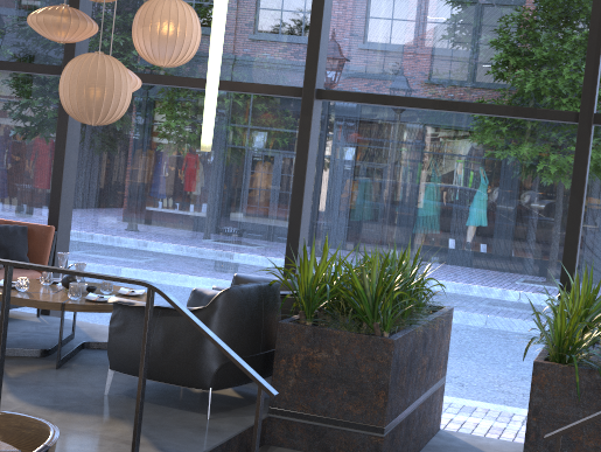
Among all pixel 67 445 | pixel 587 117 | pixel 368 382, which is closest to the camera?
pixel 67 445

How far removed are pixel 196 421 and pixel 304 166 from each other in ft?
8.78

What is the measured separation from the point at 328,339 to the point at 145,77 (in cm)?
333

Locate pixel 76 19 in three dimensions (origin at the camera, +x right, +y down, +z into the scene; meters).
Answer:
(-1.48, -1.37, 6.96)

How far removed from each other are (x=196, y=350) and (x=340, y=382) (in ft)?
2.72

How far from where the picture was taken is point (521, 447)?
285 inches

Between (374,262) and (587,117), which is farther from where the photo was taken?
(587,117)

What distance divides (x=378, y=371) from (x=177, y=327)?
115 cm

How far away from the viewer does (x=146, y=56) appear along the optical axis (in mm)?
7094

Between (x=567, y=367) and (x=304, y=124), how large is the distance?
3.14 metres

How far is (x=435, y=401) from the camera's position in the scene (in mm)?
7245

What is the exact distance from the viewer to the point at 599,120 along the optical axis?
7181mm

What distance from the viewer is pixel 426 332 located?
6.62 meters

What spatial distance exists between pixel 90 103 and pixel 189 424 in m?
2.28

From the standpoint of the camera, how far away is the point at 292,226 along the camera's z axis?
25.9 ft

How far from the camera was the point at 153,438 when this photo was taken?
5299mm

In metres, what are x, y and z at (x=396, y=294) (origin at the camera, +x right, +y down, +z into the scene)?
(0.55, 0.39, 5.92)

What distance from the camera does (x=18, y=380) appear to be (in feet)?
20.6

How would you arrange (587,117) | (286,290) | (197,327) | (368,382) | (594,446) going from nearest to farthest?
(197,327) < (594,446) < (368,382) < (587,117) < (286,290)

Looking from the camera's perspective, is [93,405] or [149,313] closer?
[149,313]

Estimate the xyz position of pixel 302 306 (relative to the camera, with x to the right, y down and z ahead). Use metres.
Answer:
(0.02, 0.47, 6.06)

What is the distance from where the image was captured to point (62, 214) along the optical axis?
858 cm
